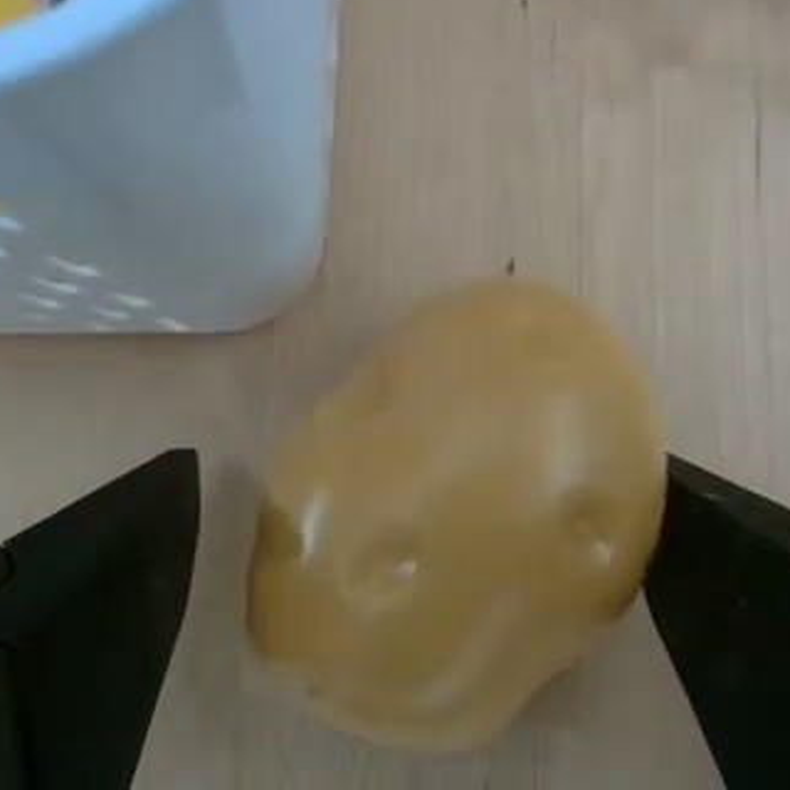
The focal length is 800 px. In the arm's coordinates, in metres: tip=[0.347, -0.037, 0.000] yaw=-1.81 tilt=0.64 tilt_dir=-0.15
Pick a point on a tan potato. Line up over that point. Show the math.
Tan potato: pixel (453, 507)
Spot straight below the gripper: (414, 492)
Offset right in the picture ≈ 0.004 m
Offset up in the picture ≈ -0.005 m
Picture right, in the arm's axes = (cos(yaw), sin(yaw)) = (cos(-1.81), sin(-1.81)) = (-0.237, -0.972)
Picture up, in the arm's axes = (-sin(yaw), cos(yaw)) = (0.972, -0.237)
Move = offset right × picture right + offset up × picture up = 0.004 × (-0.237, -0.972) + (-0.005) × (0.972, -0.237) = (-0.006, -0.003) m
Target = tip + move = (0.347, -0.037) + (-0.006, -0.003) = (0.341, -0.040) m
Length of the move = √((-0.006)² + (-0.003)²) = 0.007 m
Lined up already (within 0.02 m)? 0.007 < 0.02, so yes
